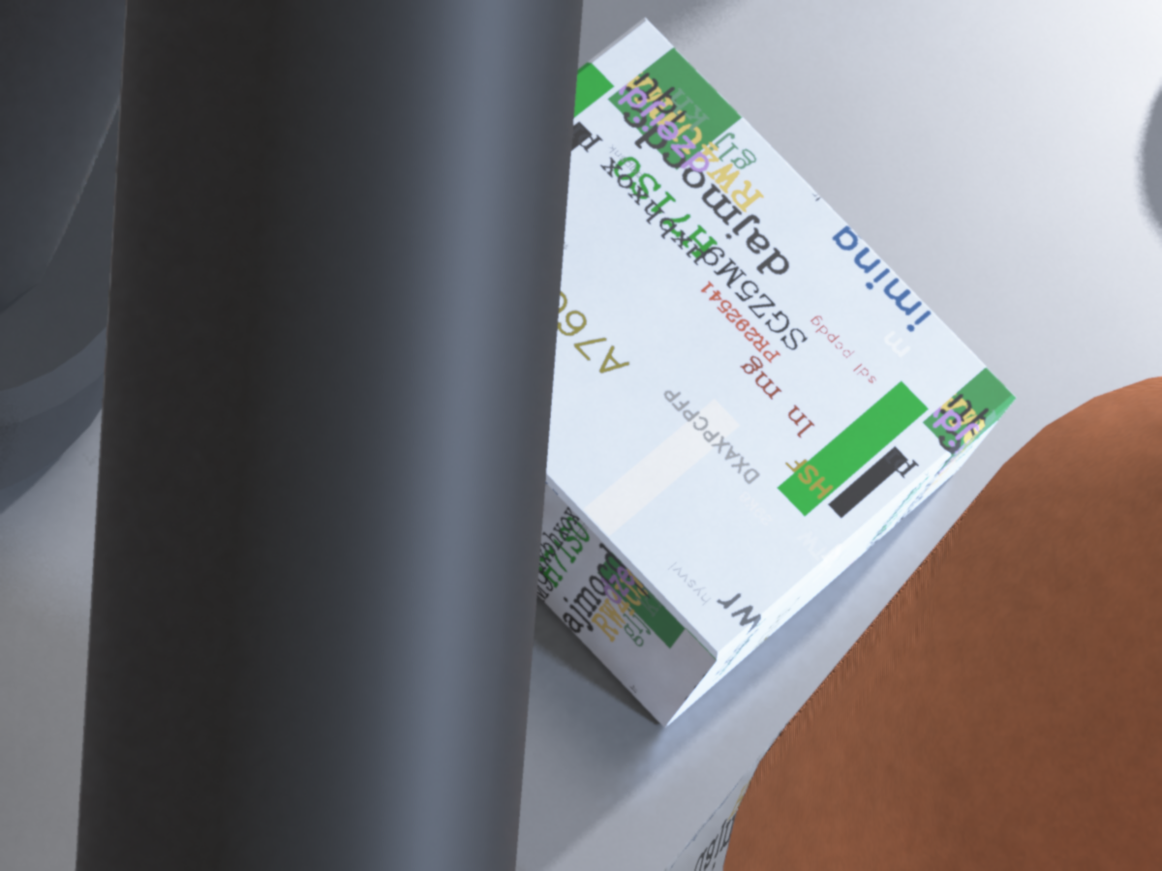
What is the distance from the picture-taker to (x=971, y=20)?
0.901m

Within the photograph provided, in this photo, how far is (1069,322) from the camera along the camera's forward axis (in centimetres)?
88.0

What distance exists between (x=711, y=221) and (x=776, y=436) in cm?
3.9

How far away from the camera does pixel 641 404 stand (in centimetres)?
81.5

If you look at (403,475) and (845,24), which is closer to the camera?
(403,475)

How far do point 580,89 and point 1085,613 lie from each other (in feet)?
0.959

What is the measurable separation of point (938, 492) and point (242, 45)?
14.63 inches

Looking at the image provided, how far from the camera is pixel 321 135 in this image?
501 mm

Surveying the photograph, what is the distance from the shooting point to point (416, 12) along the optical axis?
0.500 meters

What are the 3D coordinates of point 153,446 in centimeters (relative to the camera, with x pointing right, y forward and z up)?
(-4.2, 51.5, -0.1)

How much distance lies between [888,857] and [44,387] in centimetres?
23.4

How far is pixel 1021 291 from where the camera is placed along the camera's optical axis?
0.880 meters

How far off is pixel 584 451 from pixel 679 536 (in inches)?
0.78

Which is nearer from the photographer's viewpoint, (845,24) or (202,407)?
(202,407)

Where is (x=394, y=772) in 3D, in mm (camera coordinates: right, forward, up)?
(-19, 518, -34)

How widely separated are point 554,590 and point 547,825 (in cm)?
3.8

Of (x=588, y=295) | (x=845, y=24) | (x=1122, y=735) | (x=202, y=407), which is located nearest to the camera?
(x=202, y=407)

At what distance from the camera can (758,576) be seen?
80.8 centimetres

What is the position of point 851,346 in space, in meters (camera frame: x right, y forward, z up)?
(0.043, 0.831, 0.014)

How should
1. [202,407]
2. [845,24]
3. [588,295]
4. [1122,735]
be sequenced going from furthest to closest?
[845,24]
[588,295]
[1122,735]
[202,407]

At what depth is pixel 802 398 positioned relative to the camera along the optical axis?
2.704 ft

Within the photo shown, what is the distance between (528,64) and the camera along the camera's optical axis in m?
0.508

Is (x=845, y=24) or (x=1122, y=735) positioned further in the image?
(x=845, y=24)
